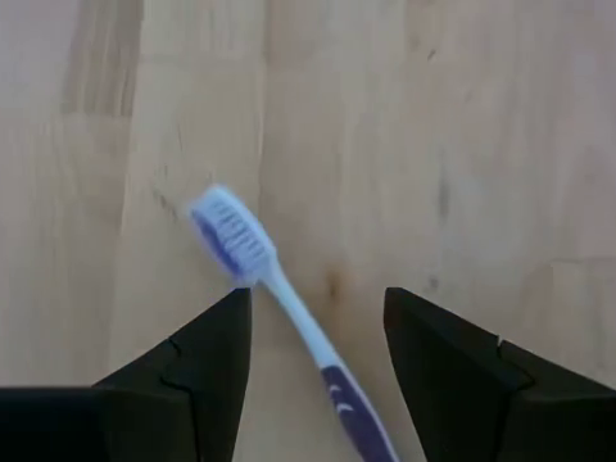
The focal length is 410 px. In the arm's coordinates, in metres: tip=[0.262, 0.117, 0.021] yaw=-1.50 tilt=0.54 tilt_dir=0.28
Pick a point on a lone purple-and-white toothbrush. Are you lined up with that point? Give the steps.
Lone purple-and-white toothbrush: at (252, 257)
Going straight down, the gripper lands at: (320, 303)
Offset right in the picture ≈ -0.022 m
Offset up in the picture ≈ 0.015 m
Picture right, in the arm's axes = (cos(yaw), sin(yaw)) = (cos(-1.50), sin(-1.50)) = (0.071, -0.997)
Picture up, in the arm's axes = (-sin(yaw), cos(yaw)) = (0.997, 0.071)
Move = offset right * picture right + offset up * picture up = -0.022 * (0.071, -0.997) + 0.015 * (0.997, 0.071) = (0.013, 0.023) m
Goal = tip + move = (0.262, 0.117) + (0.013, 0.023) = (0.275, 0.140) m
Length of the move = sqrt(0.013^2 + 0.023^2) = 0.026 m
Lined up (within 0.02 m)? 0.026 >= 0.02, so no
